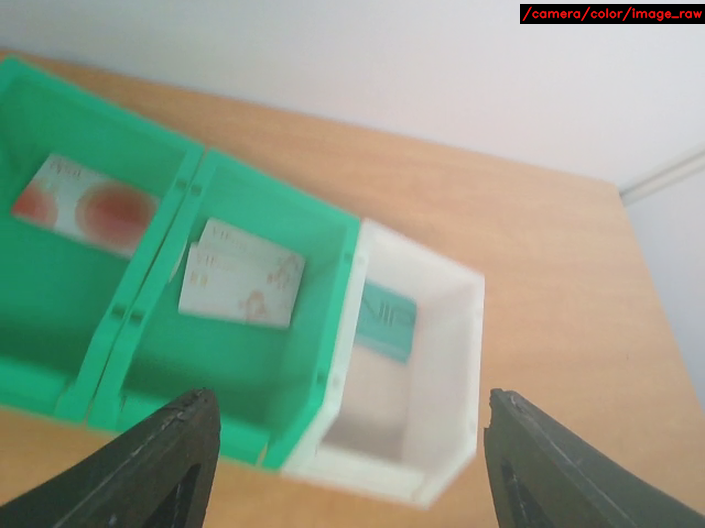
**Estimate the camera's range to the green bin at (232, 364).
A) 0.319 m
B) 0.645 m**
A)

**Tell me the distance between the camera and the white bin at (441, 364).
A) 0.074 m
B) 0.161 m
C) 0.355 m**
C)

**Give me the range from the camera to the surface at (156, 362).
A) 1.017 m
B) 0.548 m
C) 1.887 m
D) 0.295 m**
D)

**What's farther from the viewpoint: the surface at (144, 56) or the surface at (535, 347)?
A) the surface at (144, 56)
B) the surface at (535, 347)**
B)

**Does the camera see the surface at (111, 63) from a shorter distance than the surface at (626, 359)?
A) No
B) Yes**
B)

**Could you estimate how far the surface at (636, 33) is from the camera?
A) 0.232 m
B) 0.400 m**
B)

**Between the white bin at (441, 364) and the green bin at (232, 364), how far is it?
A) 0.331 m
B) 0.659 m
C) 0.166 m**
C)

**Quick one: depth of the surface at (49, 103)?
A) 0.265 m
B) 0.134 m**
A)

